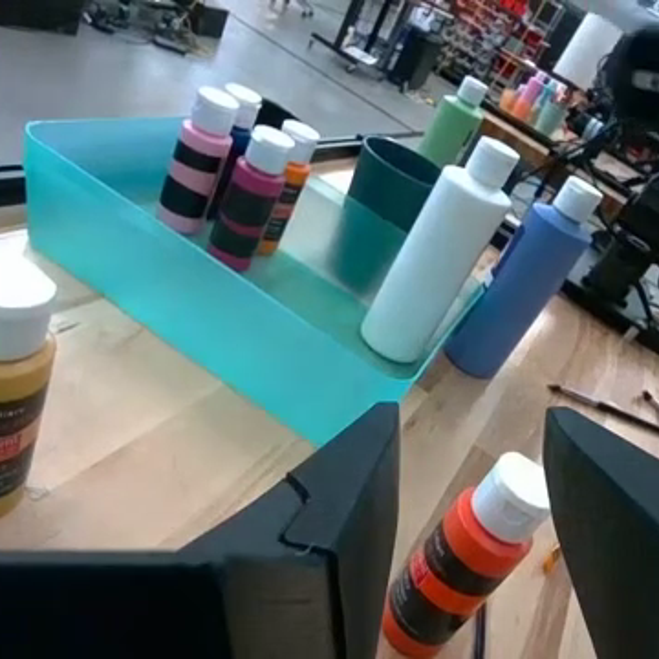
Suppose a robot must pull the tall white bottle at pixel (431, 259), not push it, so it ends up further off-centre in the image. Which side of the tall white bottle at pixel (431, 259) should the gripper hold, left or right? Answer: right
A list sorted from nearest to farthest from the camera puts the small orange bottle at pixel (465, 551) before the tall white bottle at pixel (431, 259). Is that order wrong or correct? Answer: correct
